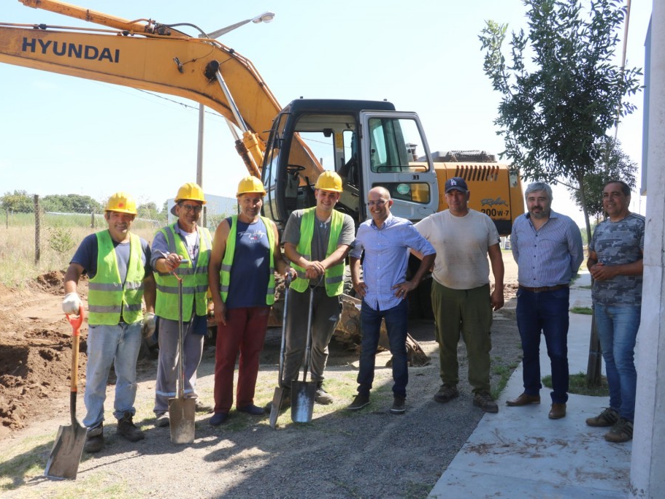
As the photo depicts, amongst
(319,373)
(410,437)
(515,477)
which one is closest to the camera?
(515,477)

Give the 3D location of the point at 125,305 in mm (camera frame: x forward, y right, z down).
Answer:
(4634, -1513, 405)

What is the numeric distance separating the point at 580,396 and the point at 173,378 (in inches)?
141

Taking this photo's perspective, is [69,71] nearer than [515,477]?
No

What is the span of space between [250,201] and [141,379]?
3046 mm

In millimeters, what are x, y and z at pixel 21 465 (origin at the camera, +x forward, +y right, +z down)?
(4434, -2172, 1504)

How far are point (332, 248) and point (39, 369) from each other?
390 cm

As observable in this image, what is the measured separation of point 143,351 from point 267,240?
3551 millimetres

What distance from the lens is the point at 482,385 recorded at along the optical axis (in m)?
5.42

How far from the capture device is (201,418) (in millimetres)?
5326

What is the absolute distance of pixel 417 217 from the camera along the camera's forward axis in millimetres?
8385

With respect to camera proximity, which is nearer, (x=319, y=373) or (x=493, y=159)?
(x=319, y=373)

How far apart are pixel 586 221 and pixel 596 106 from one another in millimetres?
7568

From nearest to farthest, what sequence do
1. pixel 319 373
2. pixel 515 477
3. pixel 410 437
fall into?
pixel 515 477 → pixel 410 437 → pixel 319 373

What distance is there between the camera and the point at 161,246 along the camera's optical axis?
4920 millimetres

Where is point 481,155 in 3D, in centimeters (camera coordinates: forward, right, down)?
(1188, 278, -176)

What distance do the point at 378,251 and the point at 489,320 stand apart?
1.12 meters

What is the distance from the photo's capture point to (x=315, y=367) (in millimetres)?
5648

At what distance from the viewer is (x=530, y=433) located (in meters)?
4.75

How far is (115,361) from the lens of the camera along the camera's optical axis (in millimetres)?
4751

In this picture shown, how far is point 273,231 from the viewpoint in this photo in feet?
17.6

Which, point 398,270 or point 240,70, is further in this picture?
point 240,70

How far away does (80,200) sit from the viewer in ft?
177
